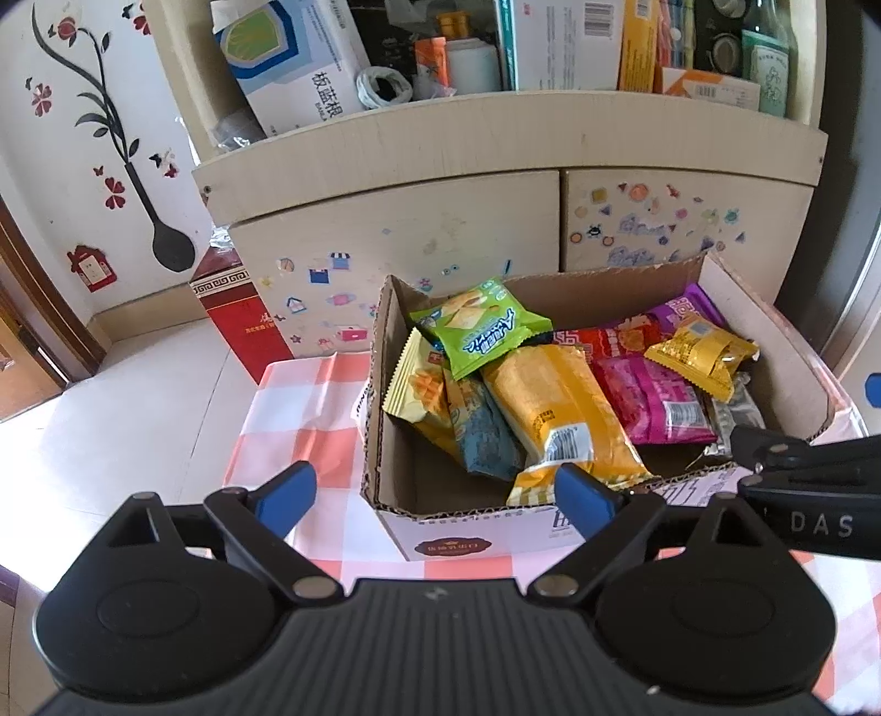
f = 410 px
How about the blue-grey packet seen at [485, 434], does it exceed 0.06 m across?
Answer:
No
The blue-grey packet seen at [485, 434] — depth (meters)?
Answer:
0.219 m
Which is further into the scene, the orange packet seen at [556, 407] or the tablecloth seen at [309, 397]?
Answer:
The tablecloth
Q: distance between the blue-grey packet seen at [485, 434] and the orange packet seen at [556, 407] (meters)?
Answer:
0.043 m
